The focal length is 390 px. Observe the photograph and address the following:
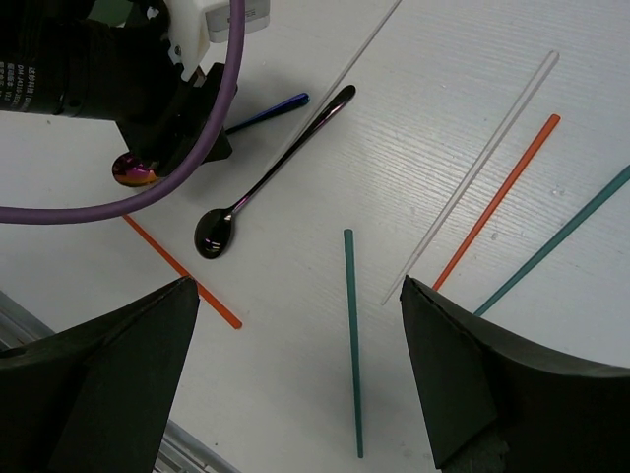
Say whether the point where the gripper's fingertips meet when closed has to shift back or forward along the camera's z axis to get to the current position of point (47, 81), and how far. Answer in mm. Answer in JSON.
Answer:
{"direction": "forward", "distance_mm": 58}

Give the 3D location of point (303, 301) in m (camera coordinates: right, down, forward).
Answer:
(-0.010, 0.051, 0.340)

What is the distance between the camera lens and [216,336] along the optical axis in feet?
1.198

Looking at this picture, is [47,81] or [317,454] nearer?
[47,81]

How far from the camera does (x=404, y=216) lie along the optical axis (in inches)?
12.49

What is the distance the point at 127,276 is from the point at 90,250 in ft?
0.195

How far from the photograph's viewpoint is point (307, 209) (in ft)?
1.125

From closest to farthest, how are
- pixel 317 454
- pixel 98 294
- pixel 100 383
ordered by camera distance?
1. pixel 100 383
2. pixel 317 454
3. pixel 98 294

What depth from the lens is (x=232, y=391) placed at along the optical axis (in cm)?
35.7

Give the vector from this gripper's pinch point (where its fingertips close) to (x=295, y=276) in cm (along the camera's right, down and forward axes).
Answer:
(-1.1, 1.4, 19.4)

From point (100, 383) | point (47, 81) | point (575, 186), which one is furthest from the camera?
point (575, 186)

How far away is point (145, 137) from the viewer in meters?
0.274

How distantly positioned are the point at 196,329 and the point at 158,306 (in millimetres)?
277

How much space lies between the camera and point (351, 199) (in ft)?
1.086

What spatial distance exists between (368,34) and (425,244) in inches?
7.44

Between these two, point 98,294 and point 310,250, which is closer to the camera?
point 310,250

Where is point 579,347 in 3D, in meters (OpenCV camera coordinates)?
(0.190, 0.075, 0.275)

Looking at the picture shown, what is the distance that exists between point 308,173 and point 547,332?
22.7 cm

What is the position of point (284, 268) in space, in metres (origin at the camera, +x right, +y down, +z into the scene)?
(-0.027, 0.023, 0.347)

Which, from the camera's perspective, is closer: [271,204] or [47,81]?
[47,81]

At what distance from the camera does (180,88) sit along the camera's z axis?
0.829ft

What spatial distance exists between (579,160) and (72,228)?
0.491 m

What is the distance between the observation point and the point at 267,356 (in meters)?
0.348

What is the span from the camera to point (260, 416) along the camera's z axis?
34.7cm

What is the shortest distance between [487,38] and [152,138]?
10.64 inches

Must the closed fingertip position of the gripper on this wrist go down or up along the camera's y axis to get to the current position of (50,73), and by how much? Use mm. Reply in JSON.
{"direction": "up", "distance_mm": 108}

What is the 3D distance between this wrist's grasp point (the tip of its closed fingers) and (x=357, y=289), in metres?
0.183
